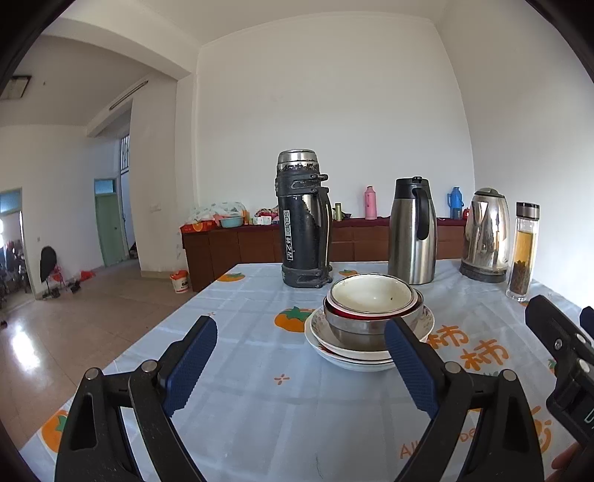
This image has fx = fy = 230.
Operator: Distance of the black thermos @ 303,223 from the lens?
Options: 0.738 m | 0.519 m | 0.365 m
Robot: 0.519 m
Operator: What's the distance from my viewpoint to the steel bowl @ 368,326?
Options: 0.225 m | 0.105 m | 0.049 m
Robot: 0.225 m
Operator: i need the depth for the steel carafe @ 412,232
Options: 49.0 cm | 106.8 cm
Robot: 49.0 cm
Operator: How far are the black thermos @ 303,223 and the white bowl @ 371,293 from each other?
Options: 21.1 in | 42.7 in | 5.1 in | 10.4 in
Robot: 10.4 in
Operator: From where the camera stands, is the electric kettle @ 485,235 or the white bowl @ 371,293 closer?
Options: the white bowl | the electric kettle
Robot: the white bowl
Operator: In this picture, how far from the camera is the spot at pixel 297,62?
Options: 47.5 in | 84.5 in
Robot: 84.5 in
